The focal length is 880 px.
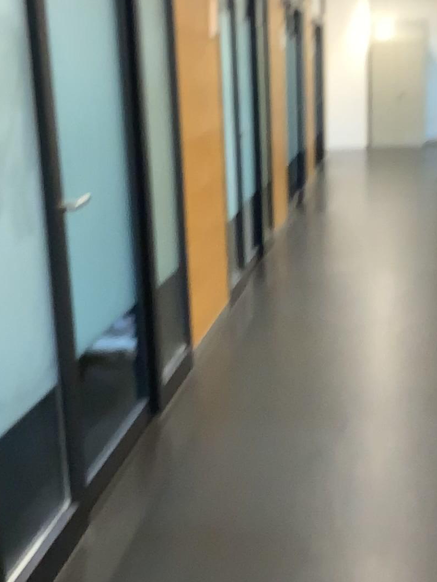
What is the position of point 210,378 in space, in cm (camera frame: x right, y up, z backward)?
(-4, -41, -408)

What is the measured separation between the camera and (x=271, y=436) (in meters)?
3.40

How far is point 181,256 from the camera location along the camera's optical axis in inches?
164

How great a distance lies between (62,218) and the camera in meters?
2.60

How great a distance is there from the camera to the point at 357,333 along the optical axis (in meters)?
4.63

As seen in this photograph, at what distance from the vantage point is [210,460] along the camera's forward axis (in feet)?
10.5

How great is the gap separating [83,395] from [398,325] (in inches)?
70.1

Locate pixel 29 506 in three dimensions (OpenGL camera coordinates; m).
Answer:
(-0.60, -0.68, -2.84)

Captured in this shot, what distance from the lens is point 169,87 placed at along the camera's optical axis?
4.00m

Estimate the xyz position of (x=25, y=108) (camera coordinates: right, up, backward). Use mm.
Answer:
(-527, 501, -2448)

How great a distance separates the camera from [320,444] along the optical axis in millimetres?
3298

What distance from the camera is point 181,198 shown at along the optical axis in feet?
13.5

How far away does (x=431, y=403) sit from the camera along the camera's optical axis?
3.63 metres
